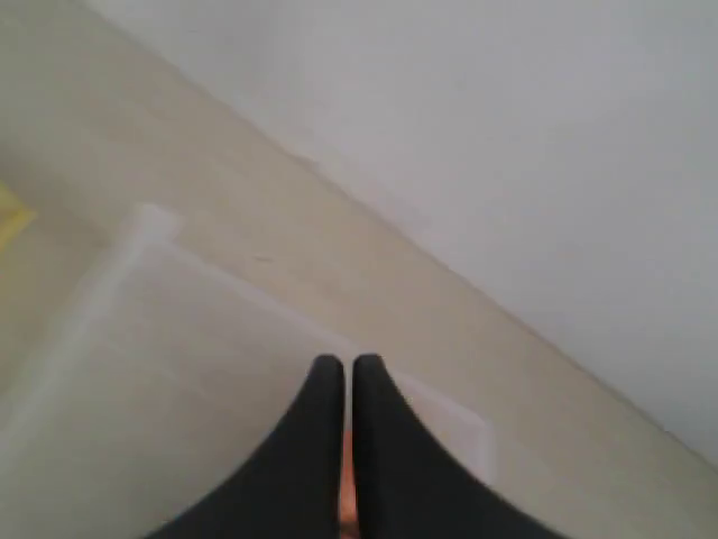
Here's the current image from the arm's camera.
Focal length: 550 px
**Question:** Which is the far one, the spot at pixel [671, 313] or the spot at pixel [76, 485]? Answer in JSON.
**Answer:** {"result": "spot at pixel [671, 313]"}

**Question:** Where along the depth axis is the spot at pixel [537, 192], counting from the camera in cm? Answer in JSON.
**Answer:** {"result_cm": 42}

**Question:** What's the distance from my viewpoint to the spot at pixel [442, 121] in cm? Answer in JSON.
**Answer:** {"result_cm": 42}

